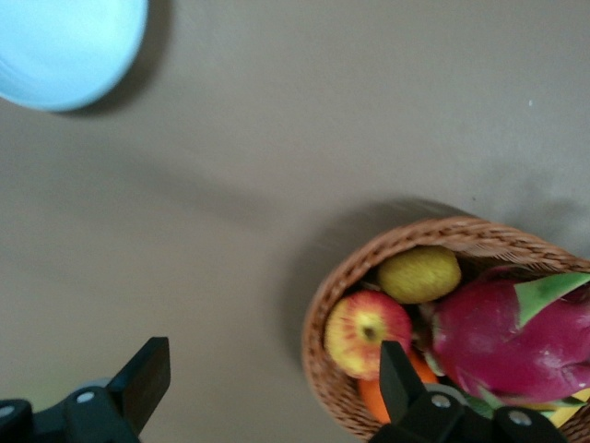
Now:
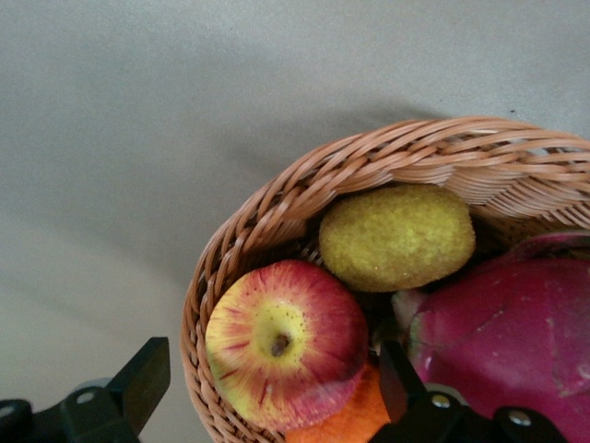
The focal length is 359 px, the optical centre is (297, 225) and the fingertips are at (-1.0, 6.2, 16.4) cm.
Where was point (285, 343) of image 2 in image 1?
[371, 332]
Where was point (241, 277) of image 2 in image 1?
[341, 300]
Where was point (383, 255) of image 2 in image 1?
[417, 285]
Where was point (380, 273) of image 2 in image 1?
[416, 294]
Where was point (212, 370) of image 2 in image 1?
[334, 351]
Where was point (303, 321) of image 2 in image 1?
[381, 321]
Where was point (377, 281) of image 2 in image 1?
[414, 298]
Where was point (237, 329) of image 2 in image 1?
[348, 327]
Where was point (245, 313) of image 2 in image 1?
[351, 319]
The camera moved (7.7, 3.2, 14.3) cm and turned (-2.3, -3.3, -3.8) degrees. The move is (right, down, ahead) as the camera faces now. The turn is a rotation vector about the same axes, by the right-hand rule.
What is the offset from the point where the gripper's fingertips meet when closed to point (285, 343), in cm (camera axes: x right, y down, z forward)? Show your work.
Match in image 1: (371, 332)
Lens distortion: small
Without the rotation = (371, 332) rotated by (2.3, 3.3, 3.8) degrees = (385, 323)
Disparity in x = 385 - 285 = 100 px
Pixels from centre = 385 - 297 = 88 px
Depth = (focal length * move right - pixels from centre * move ahead) / disparity = (359 * 7.7 - 88 * 14.3) / 100 = (2764.3 - 1258.4) / 100 = 1505.9 / 100 = 15.1 cm
Right of the camera = (x - centre x) * depth / focal length = (285 - 297) * 15.1 / 359 = -0.5 cm
Down from the camera = (y - centre y) * depth / focal length = (343 - 225) * 15.1 / 359 = 5.0 cm
Offset = (right, down, depth) - fingertips = (-0.5, 5.0, 15.1) - (-1.0, 6.2, 16.4) = (0.5, -1.2, -1.3) cm
Is that point where the fingertips would close? maybe
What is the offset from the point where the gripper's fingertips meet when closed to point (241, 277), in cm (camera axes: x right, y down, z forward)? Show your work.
Match in image 1: (341, 300)
Lens distortion: small
Without the rotation = (341, 300) rotated by (2.3, 3.3, 3.8) degrees = (357, 289)
Disparity in x = 357 - 241 = 116 px
Pixels from centre = 357 - 297 = 60 px
Depth = (focal length * move right - pixels from centre * move ahead) / disparity = (359 * 7.7 - 60 * 14.3) / 116 = (2764.3 - 858) / 116 = 1906.3 / 116 = 16.4 cm
Right of the camera = (x - centre x) * depth / focal length = (241 - 297) * 16.4 / 359 = -2.6 cm
Down from the camera = (y - centre y) * depth / focal length = (277 - 225) * 16.4 / 359 = 2.4 cm
Offset = (right, down, depth) - fingertips = (-2.6, 2.4, 16.4) - (-1.0, 6.2, 16.4) = (-1.6, -3.8, 0.0) cm
Is that point where the fingertips would close? no
